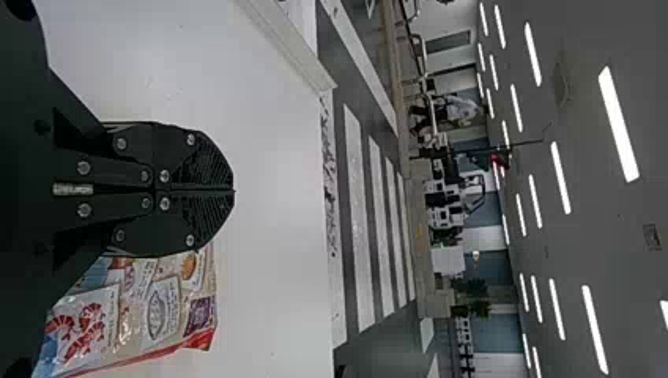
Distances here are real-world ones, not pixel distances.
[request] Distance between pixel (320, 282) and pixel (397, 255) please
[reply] roughly 465.2 cm
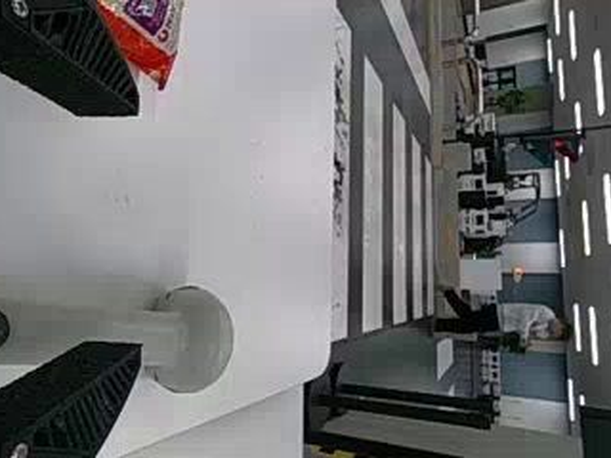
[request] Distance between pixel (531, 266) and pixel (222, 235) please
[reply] roughly 1515.3 cm
